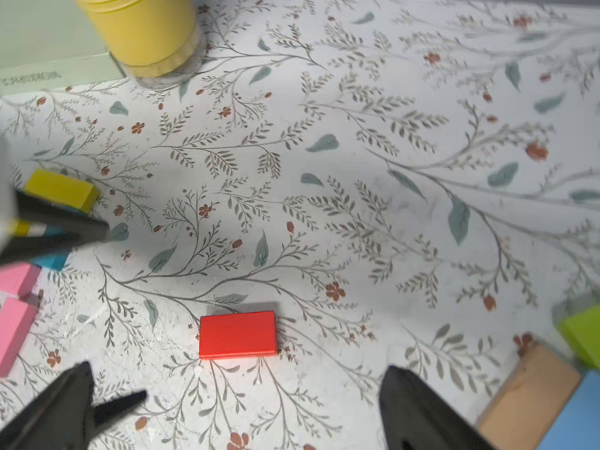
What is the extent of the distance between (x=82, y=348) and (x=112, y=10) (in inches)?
11.57

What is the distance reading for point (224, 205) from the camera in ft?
1.11

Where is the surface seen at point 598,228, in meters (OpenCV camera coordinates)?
(0.214, 0.000, 0.302)

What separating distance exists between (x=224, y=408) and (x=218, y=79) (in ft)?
1.04

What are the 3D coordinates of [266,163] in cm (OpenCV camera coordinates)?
(-3.6, -5.9, 35.0)

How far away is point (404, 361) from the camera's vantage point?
0.916 ft

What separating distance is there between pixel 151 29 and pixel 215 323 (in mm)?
274

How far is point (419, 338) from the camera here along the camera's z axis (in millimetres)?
284

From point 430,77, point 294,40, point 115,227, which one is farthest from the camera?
point 294,40

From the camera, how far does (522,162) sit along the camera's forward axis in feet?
1.07

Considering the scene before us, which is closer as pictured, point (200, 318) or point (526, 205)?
point (200, 318)

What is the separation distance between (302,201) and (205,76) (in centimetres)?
20.0

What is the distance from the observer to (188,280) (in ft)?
1.03

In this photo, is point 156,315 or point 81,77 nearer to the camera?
point 156,315

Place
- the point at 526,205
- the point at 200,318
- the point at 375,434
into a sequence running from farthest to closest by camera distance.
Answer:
the point at 526,205 → the point at 200,318 → the point at 375,434

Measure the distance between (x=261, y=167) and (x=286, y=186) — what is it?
0.108 ft

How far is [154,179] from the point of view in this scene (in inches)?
14.02

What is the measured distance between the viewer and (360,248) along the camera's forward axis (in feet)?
1.02

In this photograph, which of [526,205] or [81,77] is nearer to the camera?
[526,205]

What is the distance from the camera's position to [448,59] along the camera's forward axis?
1.228 feet

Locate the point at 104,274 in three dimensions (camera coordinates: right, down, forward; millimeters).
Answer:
(-190, 45, 322)

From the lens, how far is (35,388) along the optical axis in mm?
289

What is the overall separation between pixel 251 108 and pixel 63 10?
32.3 centimetres
